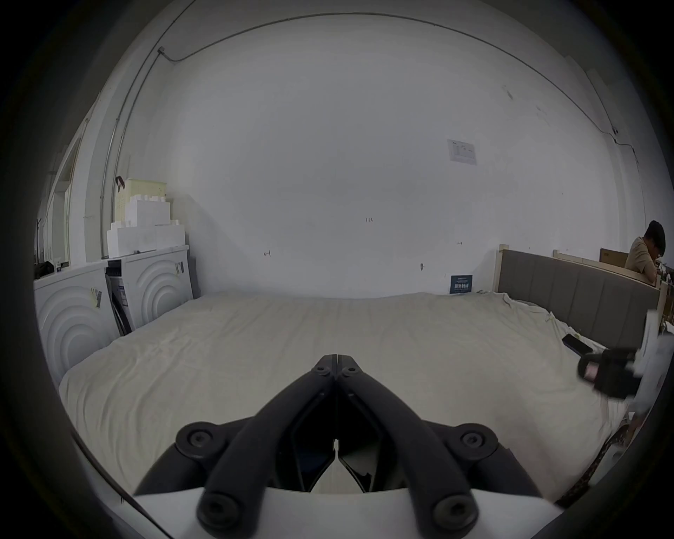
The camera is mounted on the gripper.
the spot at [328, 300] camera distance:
1.117 meters
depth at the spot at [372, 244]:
1.179 meters
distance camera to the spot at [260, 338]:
0.675 meters
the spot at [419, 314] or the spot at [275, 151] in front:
the spot at [419, 314]
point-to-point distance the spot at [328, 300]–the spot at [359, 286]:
0.230 meters
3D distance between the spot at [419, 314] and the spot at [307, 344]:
0.538 meters
